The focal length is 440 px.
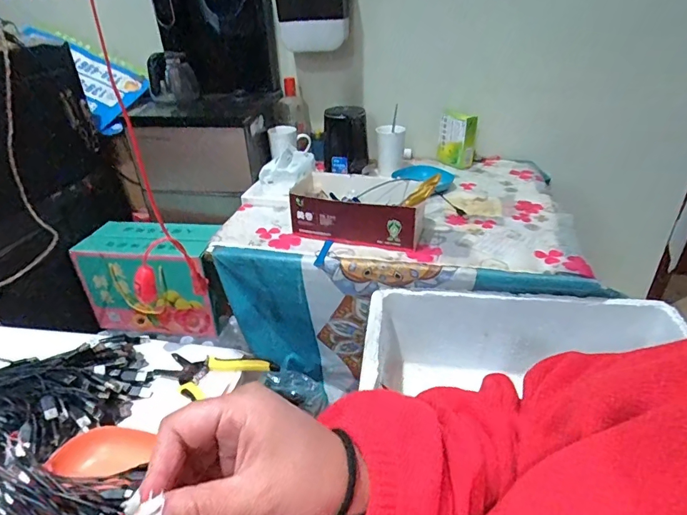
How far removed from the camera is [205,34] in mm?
1044

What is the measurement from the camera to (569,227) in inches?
35.54

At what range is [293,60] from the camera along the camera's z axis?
1120 millimetres

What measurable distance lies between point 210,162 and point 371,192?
0.392 m

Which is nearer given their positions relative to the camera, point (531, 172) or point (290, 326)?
point (290, 326)

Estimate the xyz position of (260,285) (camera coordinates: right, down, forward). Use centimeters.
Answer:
(-16.6, 5.6, 86.7)

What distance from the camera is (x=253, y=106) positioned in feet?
3.539

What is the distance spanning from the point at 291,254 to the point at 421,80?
575mm

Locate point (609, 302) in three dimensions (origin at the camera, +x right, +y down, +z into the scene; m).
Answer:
(0.456, 0.077, 0.746)

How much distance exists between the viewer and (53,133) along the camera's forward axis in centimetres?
96.4

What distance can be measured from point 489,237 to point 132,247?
0.799 meters

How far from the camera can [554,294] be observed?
0.761m

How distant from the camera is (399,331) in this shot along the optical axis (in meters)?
0.863

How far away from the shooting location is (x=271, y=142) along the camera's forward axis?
111.4cm

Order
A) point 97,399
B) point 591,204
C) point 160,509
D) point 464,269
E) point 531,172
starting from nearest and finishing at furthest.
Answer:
point 160,509 → point 97,399 → point 464,269 → point 531,172 → point 591,204

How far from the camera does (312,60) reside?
109.6 cm

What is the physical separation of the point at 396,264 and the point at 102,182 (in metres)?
0.761

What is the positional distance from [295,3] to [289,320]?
2.409 ft

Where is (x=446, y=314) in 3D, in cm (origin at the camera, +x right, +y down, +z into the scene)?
(19.5, 10.9, 82.9)

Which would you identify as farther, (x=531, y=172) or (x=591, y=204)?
(x=591, y=204)

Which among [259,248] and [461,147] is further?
[461,147]

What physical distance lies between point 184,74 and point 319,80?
1.110 ft

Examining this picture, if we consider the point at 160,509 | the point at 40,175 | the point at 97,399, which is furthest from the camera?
the point at 40,175
